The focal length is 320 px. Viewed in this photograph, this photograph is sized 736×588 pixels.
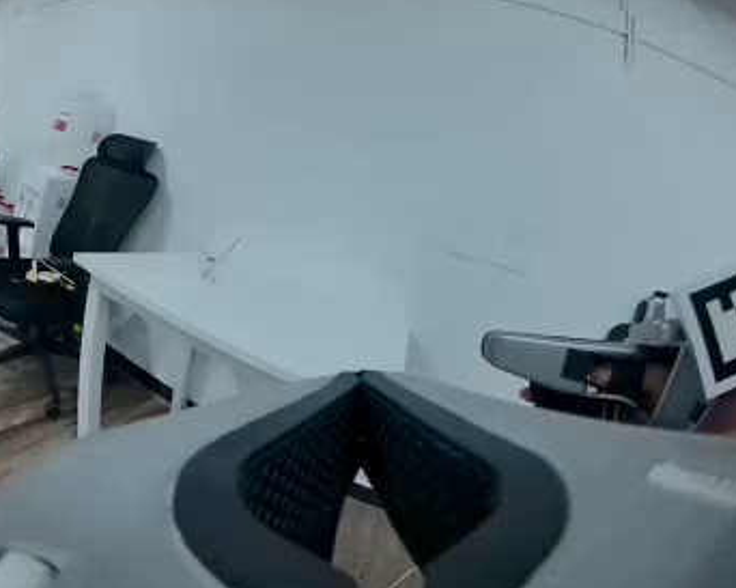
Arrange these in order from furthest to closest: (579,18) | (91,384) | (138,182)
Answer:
(138,182) → (579,18) → (91,384)

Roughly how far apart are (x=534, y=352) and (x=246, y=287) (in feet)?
3.25

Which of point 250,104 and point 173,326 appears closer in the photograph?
point 173,326

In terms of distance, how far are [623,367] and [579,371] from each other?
26mm

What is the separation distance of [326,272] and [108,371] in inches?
49.78

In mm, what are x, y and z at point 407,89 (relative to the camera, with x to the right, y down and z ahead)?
(158, -780, 1077)

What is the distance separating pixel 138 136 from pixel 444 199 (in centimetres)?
155.4

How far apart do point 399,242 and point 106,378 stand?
154.7cm

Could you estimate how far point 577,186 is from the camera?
3.367 ft

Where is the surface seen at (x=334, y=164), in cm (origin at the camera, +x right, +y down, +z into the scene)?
(-13.1, -49.3, 117.1)

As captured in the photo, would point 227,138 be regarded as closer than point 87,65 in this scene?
Yes

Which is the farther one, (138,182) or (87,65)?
(87,65)

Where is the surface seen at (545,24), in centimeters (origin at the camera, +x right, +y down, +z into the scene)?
(75.1, -106.0, 93.0)

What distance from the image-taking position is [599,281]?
1.06m

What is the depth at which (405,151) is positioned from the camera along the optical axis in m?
1.12

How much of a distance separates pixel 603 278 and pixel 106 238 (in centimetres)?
205.3

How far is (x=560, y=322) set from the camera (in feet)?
3.64

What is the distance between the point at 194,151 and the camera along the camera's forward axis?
1279 mm

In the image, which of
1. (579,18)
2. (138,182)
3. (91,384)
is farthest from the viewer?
(138,182)

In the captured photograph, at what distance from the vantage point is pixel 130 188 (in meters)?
1.24

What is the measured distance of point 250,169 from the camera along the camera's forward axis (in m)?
1.24

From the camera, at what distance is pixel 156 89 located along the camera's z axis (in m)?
1.28

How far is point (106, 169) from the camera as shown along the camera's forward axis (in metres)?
1.25
